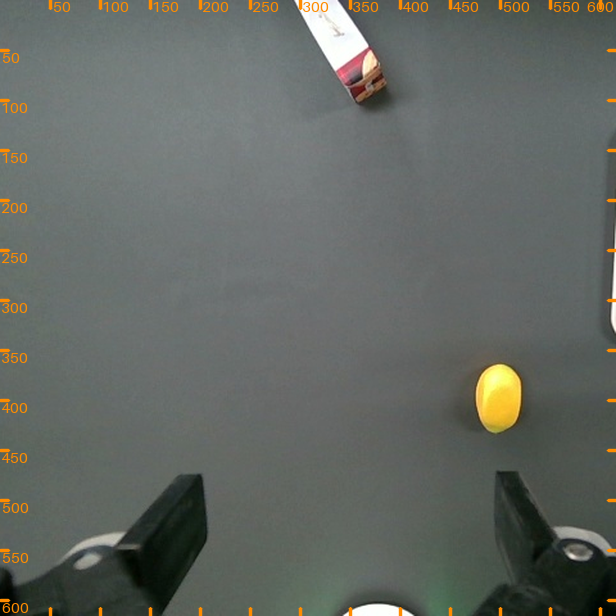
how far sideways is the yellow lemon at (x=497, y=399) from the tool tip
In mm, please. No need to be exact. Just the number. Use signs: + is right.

+146

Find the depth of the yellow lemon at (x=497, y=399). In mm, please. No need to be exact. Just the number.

570

